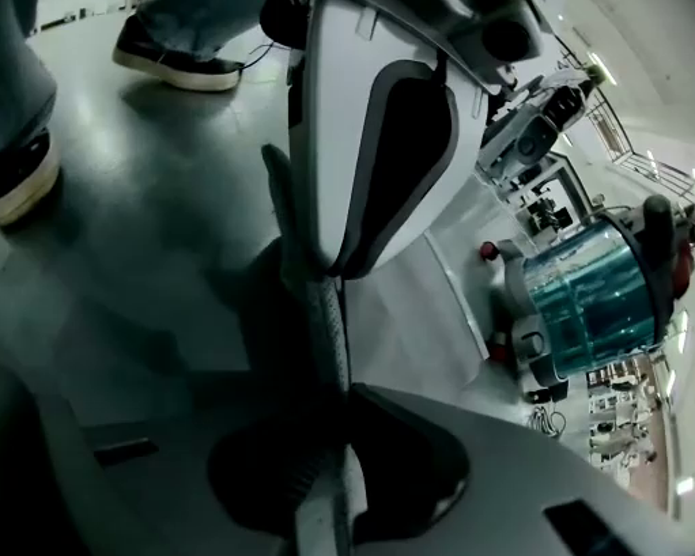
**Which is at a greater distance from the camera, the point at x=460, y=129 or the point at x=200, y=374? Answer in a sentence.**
Given the point at x=460, y=129 and the point at x=200, y=374, the farther one from the lens is the point at x=200, y=374.

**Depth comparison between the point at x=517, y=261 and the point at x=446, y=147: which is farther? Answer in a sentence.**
As for the point at x=517, y=261 and the point at x=446, y=147, the farther away is the point at x=517, y=261.

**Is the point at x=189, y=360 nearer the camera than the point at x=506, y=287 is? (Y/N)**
Y

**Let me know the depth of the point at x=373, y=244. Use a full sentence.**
The distance from the camera to the point at x=373, y=244 comes out to 11.4 cm.

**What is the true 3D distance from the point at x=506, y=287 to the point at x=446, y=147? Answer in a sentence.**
The 3D distance between the point at x=506, y=287 and the point at x=446, y=147 comes to 41.2 cm.

